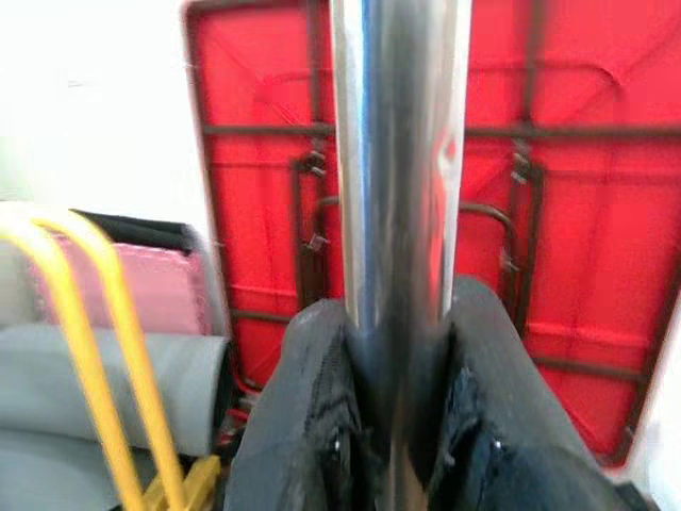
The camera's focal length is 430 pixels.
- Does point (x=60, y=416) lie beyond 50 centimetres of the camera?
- yes
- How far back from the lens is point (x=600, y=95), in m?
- Depth: 0.647 metres.
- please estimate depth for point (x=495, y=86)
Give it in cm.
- Looks like 68.5 centimetres.
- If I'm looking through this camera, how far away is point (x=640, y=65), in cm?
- 61.9 centimetres from the camera.
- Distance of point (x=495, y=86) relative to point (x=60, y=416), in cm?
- About 104.2 centimetres, straight-line.
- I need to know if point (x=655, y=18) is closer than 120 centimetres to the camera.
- yes
